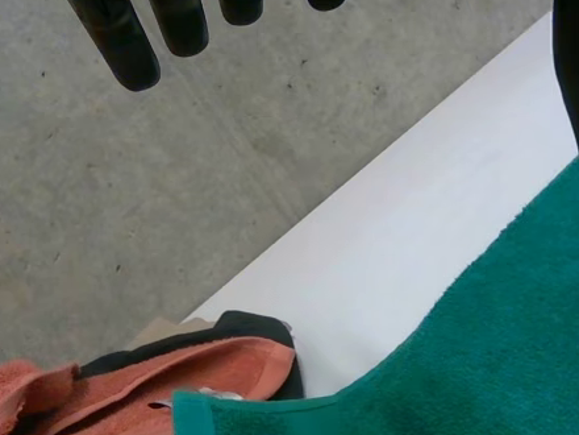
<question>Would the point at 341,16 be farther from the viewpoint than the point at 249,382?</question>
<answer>yes</answer>
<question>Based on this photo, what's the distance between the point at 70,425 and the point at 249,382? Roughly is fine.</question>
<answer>~11 cm</answer>
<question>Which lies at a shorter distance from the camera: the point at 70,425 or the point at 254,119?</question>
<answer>The closer one is the point at 70,425.</answer>
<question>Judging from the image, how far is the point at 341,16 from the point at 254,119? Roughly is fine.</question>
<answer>It comes to 19 cm.</answer>
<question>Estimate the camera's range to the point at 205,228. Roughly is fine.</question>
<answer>Roughly 66 cm.</answer>
